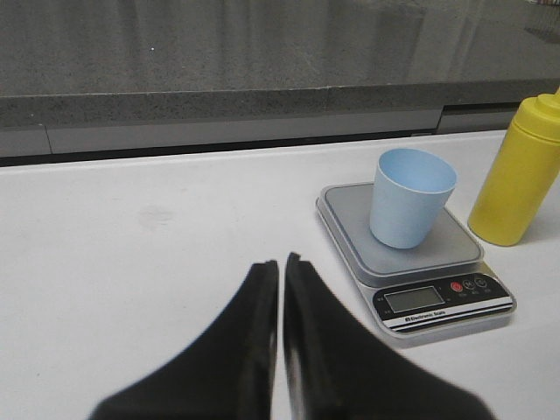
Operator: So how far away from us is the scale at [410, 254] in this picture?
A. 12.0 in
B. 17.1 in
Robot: B. 17.1 in
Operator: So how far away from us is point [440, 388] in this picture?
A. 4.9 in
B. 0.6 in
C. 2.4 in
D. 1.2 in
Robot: C. 2.4 in
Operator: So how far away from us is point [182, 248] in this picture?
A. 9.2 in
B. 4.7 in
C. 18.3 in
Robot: C. 18.3 in
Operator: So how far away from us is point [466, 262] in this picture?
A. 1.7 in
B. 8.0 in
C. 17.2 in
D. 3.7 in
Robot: C. 17.2 in
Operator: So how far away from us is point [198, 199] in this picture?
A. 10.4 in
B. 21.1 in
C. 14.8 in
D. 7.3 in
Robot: B. 21.1 in
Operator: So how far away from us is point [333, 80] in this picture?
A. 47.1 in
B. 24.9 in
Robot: B. 24.9 in
